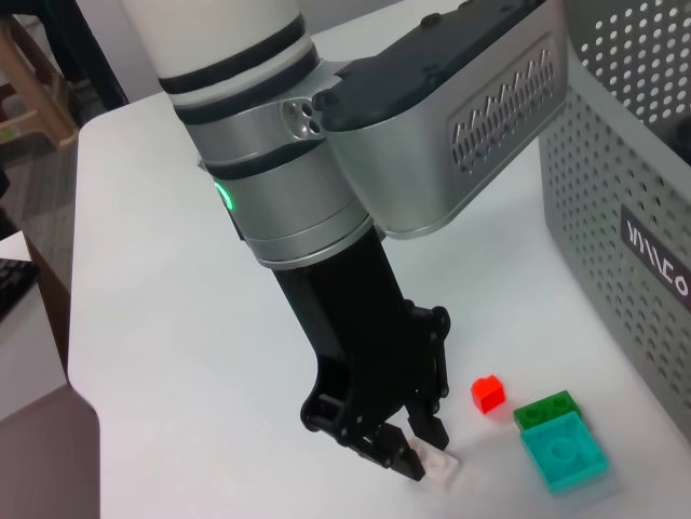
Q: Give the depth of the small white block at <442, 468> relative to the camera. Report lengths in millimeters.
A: Roughly 353 mm from the viewpoint.
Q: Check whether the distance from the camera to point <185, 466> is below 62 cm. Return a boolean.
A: True
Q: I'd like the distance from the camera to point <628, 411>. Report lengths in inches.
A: The depth is 13.8 in.
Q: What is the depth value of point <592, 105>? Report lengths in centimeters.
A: 28.6 cm.
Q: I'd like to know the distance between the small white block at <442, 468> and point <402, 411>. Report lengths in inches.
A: The distance is about 1.8 in.
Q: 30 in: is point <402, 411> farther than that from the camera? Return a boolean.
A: False
